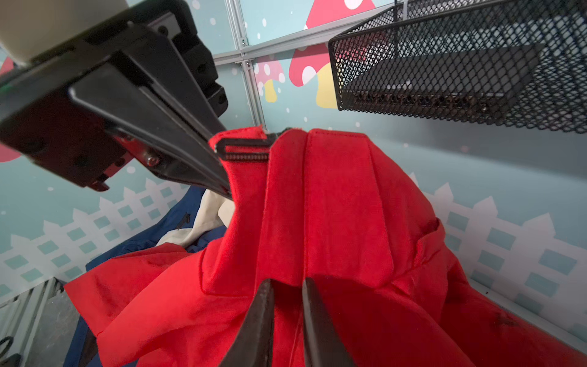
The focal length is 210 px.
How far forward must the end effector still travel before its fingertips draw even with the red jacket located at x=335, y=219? 0.024 m.
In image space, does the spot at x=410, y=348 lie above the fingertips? No.
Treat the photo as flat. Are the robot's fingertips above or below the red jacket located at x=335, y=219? Below.
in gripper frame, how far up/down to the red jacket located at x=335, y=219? Up 0.022 m.
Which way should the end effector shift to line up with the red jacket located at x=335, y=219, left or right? Right.
